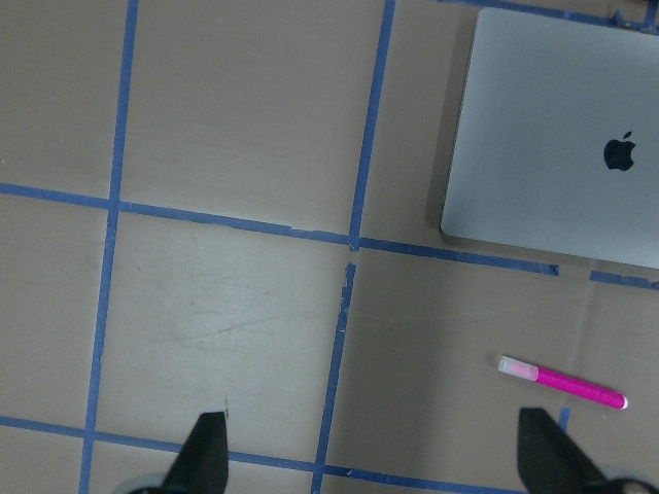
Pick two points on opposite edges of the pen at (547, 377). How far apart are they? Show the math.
Real size ≈ 13.5 cm
Opposite edges: (499, 362), (627, 403)
Apparent size = √((627 - 499)² + (403 - 362)²) = 134 px
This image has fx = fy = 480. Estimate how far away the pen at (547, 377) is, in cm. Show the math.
Depth = focal length · real size / apparent size = 480 · 13.5 / 134 = 48.4 cm
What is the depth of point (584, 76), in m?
0.449
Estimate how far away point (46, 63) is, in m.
0.461
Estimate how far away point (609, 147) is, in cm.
45.4
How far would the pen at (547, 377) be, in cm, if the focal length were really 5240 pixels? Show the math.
Depth = focal length · real size / apparent size = 5240 · 13.5 / 134 = 527.9 cm
